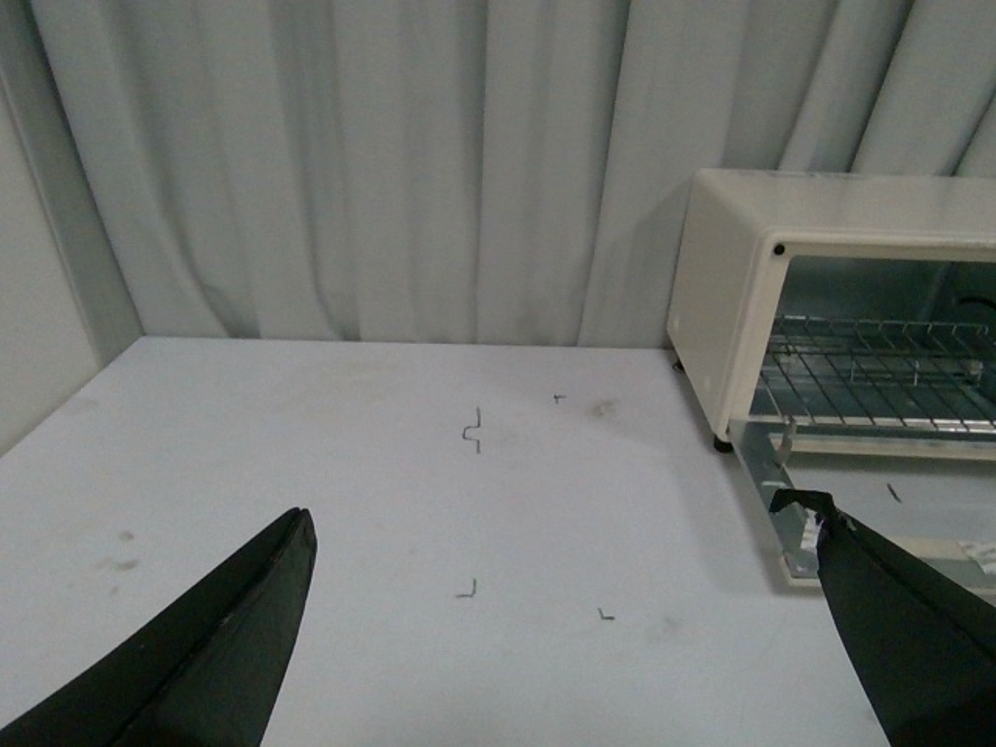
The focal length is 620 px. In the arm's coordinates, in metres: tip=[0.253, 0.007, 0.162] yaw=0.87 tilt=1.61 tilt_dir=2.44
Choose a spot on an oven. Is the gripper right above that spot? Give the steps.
Oven: at (732, 298)
Going straight down, the gripper lands: below the picture
Error right in the picture: about 0.180 m
Error up in the picture: about 0.377 m
Picture right, in the arm's axes = (cos(yaw), sin(yaw)) = (cos(0.87), sin(0.87)) = (0.645, 0.764)
Picture up, in the arm's axes = (-sin(yaw), cos(yaw)) = (-0.764, 0.645)
Move = error right * picture right + error up * picture up = 0.180 * (0.645, 0.764) + 0.377 * (-0.764, 0.645) = (-0.172, 0.381) m
New position = tip + move = (0.253, 0.007) + (-0.172, 0.381) = (0.081, 0.388) m
Distance to move = sqrt((-0.172)^2 + 0.381^2) = 0.418 m
Lined up (within 0.02 m)? 0.418 >= 0.02, so no
